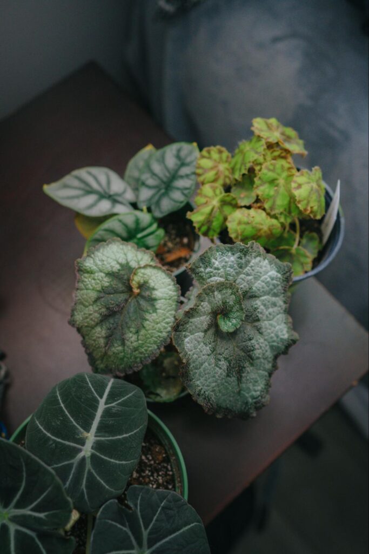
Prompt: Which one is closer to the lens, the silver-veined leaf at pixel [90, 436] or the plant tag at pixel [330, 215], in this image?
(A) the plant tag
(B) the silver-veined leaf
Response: B

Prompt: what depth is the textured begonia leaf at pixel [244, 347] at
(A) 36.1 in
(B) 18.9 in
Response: B

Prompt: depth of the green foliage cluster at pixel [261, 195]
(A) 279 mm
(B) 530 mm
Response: B

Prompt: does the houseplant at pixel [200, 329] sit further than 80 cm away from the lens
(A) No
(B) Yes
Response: A

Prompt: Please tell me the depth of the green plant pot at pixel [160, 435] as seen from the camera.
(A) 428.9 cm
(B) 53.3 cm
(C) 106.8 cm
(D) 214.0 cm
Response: B

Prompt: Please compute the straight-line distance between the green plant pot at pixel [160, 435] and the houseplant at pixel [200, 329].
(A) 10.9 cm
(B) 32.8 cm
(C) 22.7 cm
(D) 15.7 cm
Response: A

